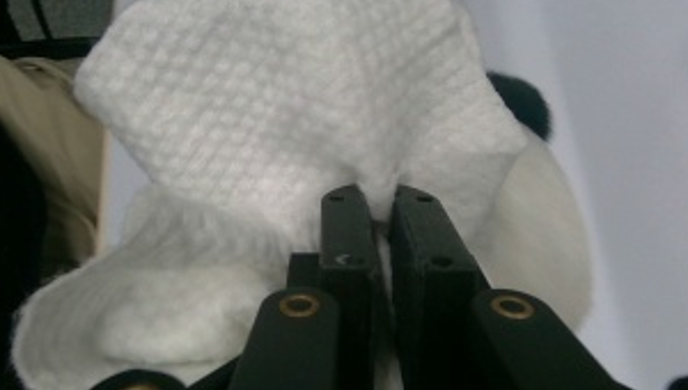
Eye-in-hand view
<question>does the camera sit more than 400 mm from point (30,214)</question>
<answer>No.</answer>
<question>Camera-to-point (530,278) range in millimeters?</question>
<answer>118</answer>
<question>When you look at this picture and think about how far things are from the camera, which would you say is nearer, point (487,42) or point (99,145)?</question>
<answer>point (487,42)</answer>
<question>What's the distance between point (487,42) and point (30,214) in millimeters?</question>
<answer>308</answer>
